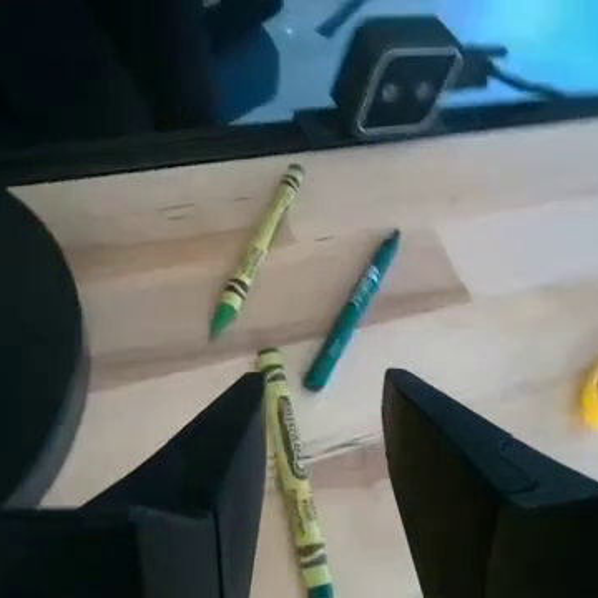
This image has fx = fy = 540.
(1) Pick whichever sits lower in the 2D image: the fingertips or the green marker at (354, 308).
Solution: In the 2D image, the fingertips appear lower than the green marker at (354, 308).
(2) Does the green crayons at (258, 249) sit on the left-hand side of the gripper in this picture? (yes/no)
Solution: Yes
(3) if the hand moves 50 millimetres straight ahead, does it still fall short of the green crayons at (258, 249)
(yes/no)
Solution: Yes
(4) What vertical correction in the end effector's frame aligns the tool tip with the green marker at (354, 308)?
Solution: The gripper's vertical error to the green marker at (354, 308), expressed in its own frame, is 22 millimetres down.
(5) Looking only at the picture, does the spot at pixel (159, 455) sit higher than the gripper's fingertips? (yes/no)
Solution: No.
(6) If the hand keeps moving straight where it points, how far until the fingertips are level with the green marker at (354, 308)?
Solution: Along the gripper's pointing direction, the green marker at (354, 308) lies ahead of the fingertips by 106 millimetres.
